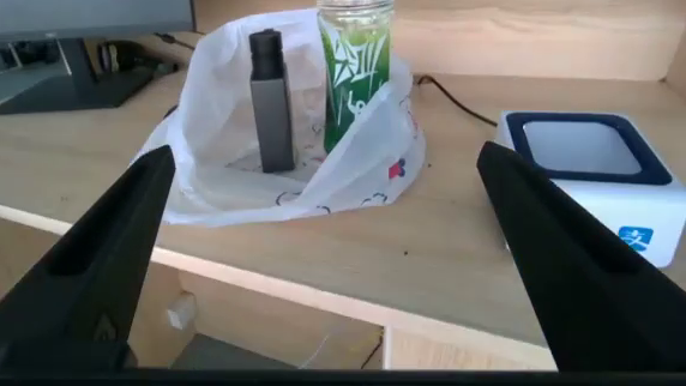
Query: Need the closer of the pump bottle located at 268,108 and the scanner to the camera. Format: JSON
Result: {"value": "scanner"}
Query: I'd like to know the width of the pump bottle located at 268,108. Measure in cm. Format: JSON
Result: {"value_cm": 3.7}
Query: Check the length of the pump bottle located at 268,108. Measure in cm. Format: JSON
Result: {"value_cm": 14.7}
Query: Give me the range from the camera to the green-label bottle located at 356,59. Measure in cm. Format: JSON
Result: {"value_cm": 34.0}
